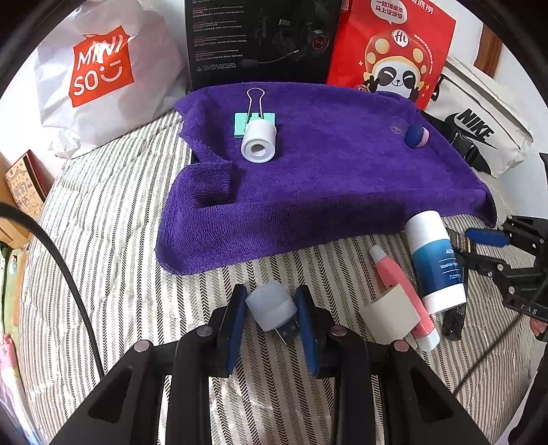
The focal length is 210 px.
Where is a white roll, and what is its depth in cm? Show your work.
Location: (259, 136)
Endpoints: (242, 139), (275, 142)
Apparent size = sqrt((275 - 242)^2 + (142 - 139)^2) = 33 px
Physical size ≈ 2.7 cm
Depth = focal length * physical size / apparent size = 210 * 2.7 / 33 = 17.2 cm
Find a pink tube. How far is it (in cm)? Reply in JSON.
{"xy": [425, 332], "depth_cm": 10.0}
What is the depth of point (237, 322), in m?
0.090
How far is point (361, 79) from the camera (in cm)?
23.7
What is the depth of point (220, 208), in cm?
11.0
